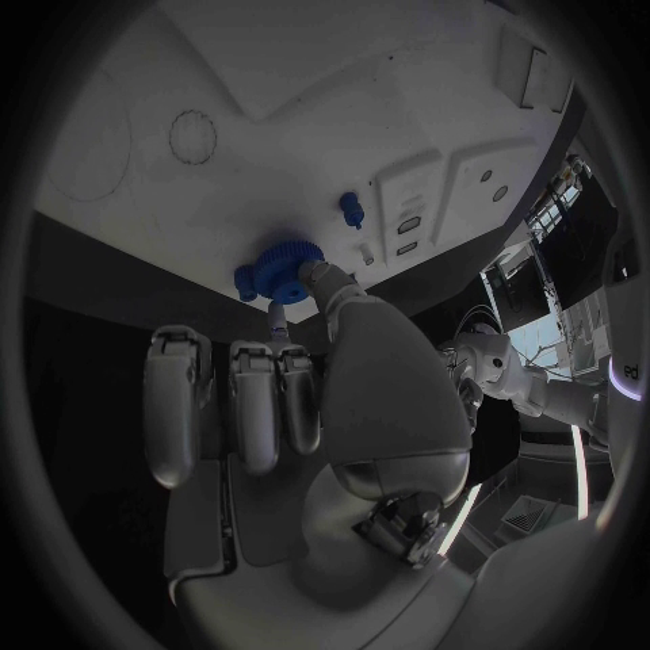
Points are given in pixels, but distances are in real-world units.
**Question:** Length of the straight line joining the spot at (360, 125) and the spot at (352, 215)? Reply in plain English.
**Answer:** Around 47 millimeters, point to point.

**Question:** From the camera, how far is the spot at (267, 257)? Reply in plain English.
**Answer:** I'd estimate 123 millimeters.

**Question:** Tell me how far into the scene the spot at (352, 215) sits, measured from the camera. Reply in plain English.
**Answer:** Its depth is about 111 millimeters.

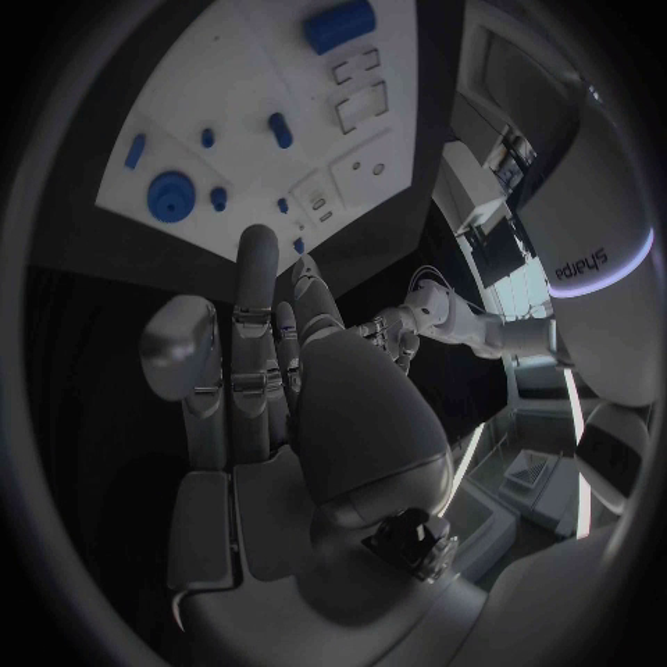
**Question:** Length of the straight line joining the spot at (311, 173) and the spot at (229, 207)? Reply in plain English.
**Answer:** Around 126 millimeters, point to point.

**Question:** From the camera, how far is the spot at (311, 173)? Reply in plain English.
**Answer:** I'd estimate 236 millimeters.

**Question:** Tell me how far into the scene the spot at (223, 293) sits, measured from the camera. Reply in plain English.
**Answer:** Its depth is about 392 millimeters.

